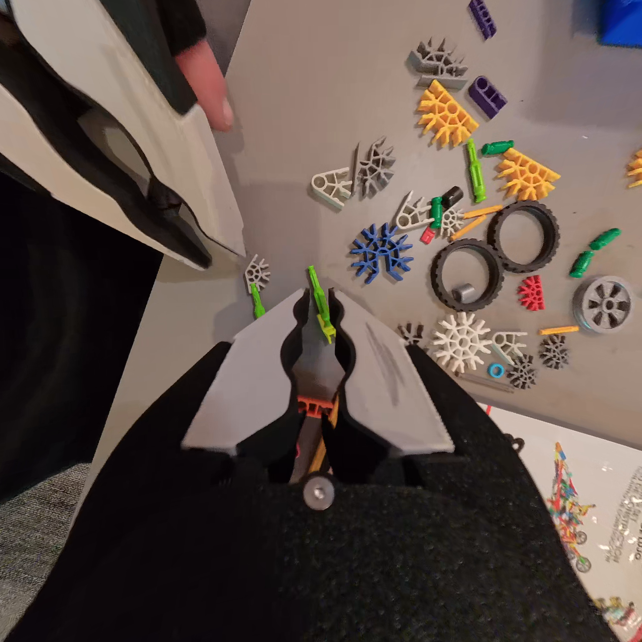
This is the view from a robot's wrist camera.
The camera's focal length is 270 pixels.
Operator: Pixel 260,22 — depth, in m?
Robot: The camera is 0.153 meters from pixel 260,22.
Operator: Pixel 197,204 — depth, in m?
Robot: Its depth is about 0.109 meters.
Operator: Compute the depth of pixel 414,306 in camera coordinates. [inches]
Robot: Maybe 6.7 inches.
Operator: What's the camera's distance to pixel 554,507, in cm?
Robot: Pixel 554,507 sits about 17.8 centimeters away.
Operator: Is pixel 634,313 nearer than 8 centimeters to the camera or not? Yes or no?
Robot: No
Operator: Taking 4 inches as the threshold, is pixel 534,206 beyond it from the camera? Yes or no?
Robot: Yes
